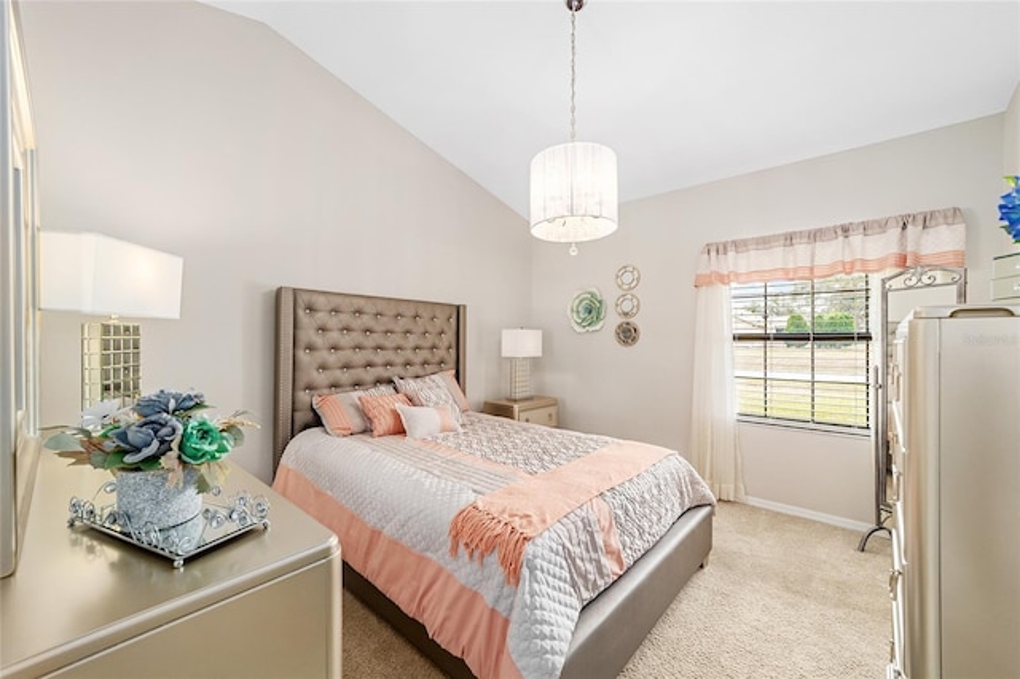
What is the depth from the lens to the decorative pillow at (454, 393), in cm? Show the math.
Edge pixels: (442, 371), (468, 410)
Real size across the line of sight ≈ 37.4 cm
Apparent size = √((468 - 442)² + (410 - 371)²) = 47 px
Focal length ≈ 430 px
Depth = focal length · real size / apparent size = 430 · 37.4 / 47 = 342.2 cm
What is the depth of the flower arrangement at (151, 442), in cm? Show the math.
Edge pixels: (47, 438), (222, 478)
Real size across the line of sight ≈ 32.4 cm
Apparent size = √((222 - 47)² + (478 - 438)²) = 180 px
Depth = focal length · real size / apparent size = 430 · 32.4 / 180 = 77.4 cm
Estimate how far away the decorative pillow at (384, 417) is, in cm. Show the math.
Edge pixels: (359, 402), (409, 402)
Real size across the line of sight ≈ 32.0 cm
Apparent size = 409 - 359 = 50 px
Depth = focal length · real size / apparent size = 430 · 32.0 / 50 = 275.2 cm
